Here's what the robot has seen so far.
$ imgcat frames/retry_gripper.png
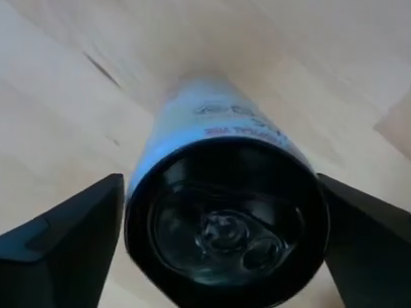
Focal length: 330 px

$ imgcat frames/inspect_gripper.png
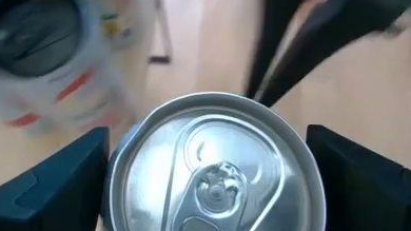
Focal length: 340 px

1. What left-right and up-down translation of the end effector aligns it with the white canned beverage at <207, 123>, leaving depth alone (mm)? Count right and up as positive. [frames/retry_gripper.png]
[-2, 25]
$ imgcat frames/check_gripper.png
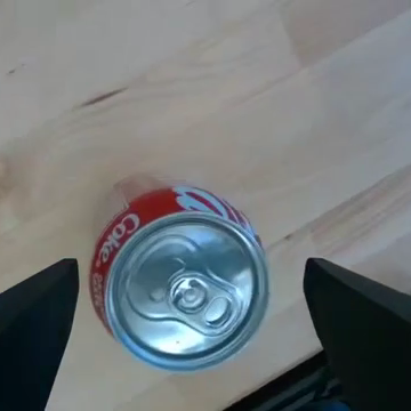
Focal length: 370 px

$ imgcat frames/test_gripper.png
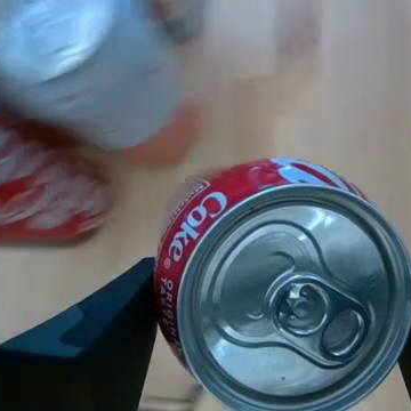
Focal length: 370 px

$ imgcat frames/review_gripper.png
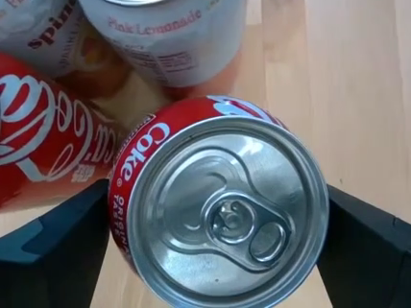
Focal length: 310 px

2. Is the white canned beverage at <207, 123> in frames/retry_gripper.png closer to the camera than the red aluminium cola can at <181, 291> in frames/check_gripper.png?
yes
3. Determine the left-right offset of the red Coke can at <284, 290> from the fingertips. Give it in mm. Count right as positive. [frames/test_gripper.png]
3
